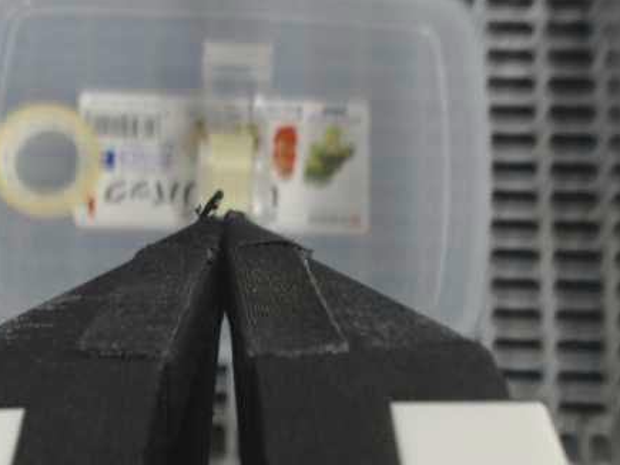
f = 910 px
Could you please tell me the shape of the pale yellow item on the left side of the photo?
It is shaped like a ring with an open centre.
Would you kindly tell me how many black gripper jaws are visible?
There are two black gripper jaws visible.
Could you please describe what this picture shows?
A black two-jawed gripper points at a translucent plastic container holding a yellowish ring, a pale yellow item and a printed white label or card, all on a grey surface with rows of dark slots.
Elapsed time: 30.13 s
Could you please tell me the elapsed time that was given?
The elapsed time given is 30.13 s.
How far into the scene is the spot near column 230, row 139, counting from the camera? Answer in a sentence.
Its depth is about 32.6 centimetres.
